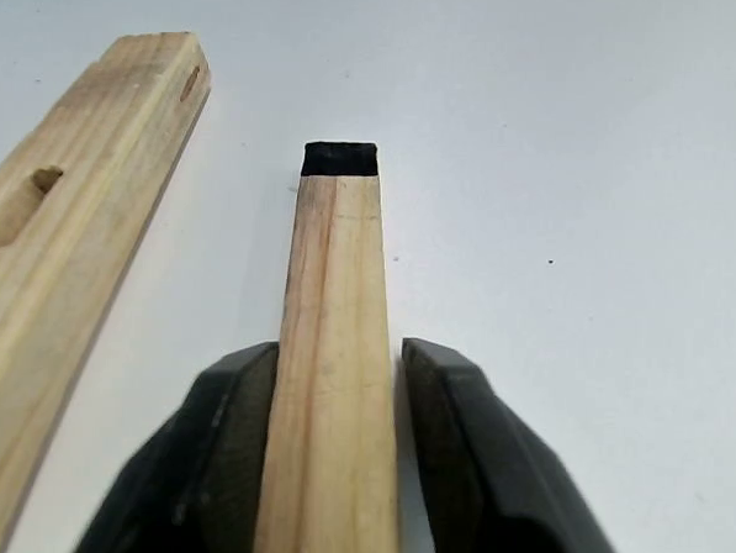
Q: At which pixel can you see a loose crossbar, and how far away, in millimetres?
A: (334, 352), 90 mm
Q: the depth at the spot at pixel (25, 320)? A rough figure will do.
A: 82 mm
